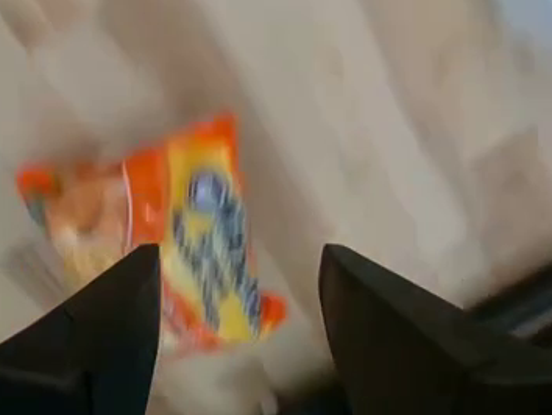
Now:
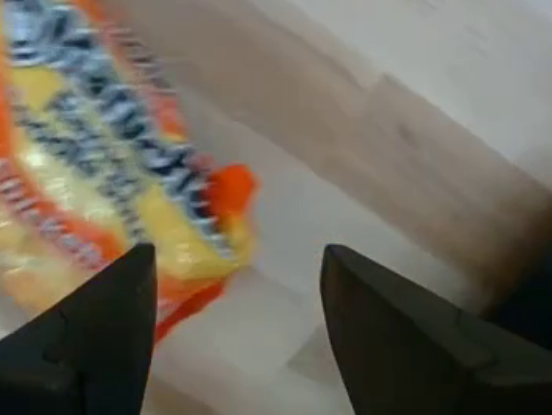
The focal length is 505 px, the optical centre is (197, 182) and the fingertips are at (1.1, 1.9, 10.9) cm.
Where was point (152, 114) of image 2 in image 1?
[246, 258]
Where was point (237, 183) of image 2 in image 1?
[276, 309]
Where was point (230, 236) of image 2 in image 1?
[261, 332]
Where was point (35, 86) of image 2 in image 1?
[194, 222]
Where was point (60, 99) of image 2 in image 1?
[205, 234]
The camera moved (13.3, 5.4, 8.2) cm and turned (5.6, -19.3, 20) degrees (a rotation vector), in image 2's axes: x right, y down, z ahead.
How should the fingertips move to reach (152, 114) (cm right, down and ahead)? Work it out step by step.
Same point in image 1: (246, 258)
Lens distortion: small
Without the rotation = (246, 258) rotated by (-5.6, 19.3, -20) degrees = (467, 263)
Shift in x = 467 - 152 = 315 px
Pixels from centre = 467 - 197 = 270 px
Depth = (focal length * move right - pixels from centre * move ahead) / shift = (505 * 13.3 - 270 * 8.2) / 315 = (6716.5 - 2214) / 315 = 4502.5 / 315 = 14.3 cm
Right of the camera = (x - centre x) * depth / focal length = (152 - 197) * 14.3 / 505 = -1.3 cm
Down from the camera = (y - centre y) * depth / focal length = (114 - 182) * 14.3 / 505 = -1.9 cm
Offset = (right, down, depth) - fingertips = (-1.3, -1.9, 14.3) - (1.1, 1.9, 10.9) = (-2.4, -3.8, 3.4) cm
Would the fingertips close on that exact spot? no
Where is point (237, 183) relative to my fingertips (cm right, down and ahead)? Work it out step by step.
Same point in image 1: (276, 309)
Lens distortion: small
Without the rotation = (276, 309) rotated by (-5.6, 19.3, -20) degrees = (527, 310)
Shift in x = 527 - 237 = 290 px
Pixels from centre = 527 - 197 = 330 px
Depth = (focal length * move right - pixels from centre * move ahead) / shift = (505 * 13.3 - 330 * 8.2) / 290 = (6716.5 - 2706) / 290 = 4010.5 / 290 = 13.8 cm
Right of the camera = (x - centre x) * depth / focal length = (237 - 197) * 13.8 / 505 = 1.1 cm
Down from the camera = (y - centre y) * depth / focal length = (183 - 182) * 13.8 / 505 = 0.0 cm
Offset = (right, down, depth) - fingertips = (1.1, 0.0, 13.8) - (1.1, 1.9, 10.9) = (0.0, -1.9, 2.9) cm
Would the fingertips close on that exact spot? no
